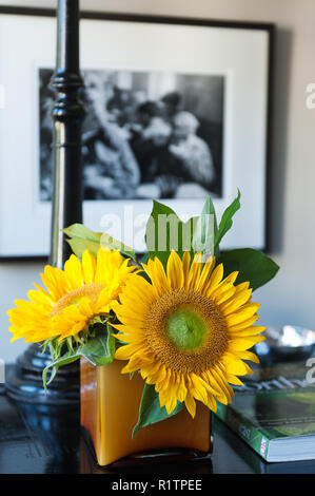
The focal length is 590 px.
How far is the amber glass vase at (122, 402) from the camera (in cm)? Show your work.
Edge pixels: (80, 412), (210, 412)
True size: about 12.7 cm
Apparent size = 210 - 80 = 130 px
Depth = focal length * true size / apparent size = 590 * 12.7 / 130 = 57.6 cm
